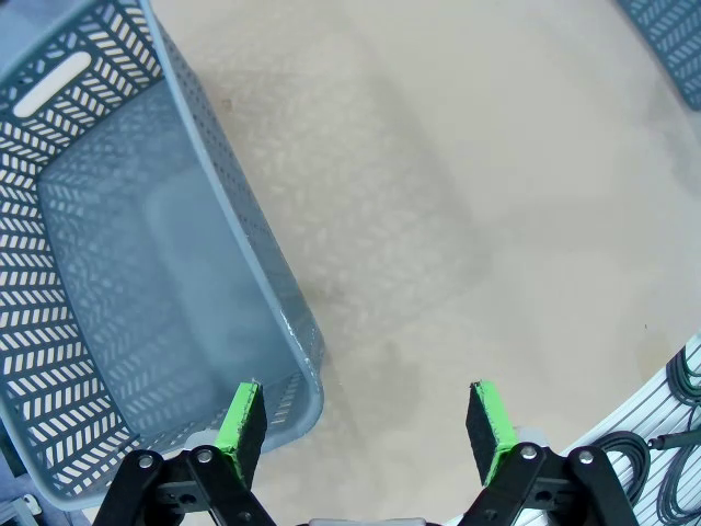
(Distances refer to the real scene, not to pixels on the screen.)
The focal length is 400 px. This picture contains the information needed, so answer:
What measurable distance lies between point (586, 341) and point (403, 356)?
0.525 feet

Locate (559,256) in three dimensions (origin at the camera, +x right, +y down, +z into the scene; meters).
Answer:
(0.171, -0.005, 0.294)

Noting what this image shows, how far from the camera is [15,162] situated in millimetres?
267

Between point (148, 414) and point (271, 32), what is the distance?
353mm

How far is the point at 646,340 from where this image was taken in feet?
0.948

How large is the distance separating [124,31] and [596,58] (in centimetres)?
41.5

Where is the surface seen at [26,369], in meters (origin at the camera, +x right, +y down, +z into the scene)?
(-0.240, 0.079, 0.218)

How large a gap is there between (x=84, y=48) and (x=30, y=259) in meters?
0.184

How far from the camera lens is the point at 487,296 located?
0.970 feet

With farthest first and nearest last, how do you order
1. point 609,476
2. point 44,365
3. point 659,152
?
point 659,152
point 44,365
point 609,476

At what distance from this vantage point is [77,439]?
0.764 feet

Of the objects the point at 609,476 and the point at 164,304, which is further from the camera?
the point at 164,304

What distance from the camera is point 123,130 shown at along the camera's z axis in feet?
0.999

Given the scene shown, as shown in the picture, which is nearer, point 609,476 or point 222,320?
point 609,476

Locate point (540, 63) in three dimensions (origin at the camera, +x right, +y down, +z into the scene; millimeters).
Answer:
(173, -181, 299)

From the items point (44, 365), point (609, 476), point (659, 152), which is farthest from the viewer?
point (659, 152)

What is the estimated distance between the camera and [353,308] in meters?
0.299

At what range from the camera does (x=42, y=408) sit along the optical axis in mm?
215

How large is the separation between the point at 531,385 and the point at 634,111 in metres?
0.278

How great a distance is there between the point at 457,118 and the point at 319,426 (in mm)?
271

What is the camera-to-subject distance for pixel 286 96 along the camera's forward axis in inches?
12.03

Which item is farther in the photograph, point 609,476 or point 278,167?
point 278,167

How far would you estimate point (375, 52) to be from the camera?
0.304 metres
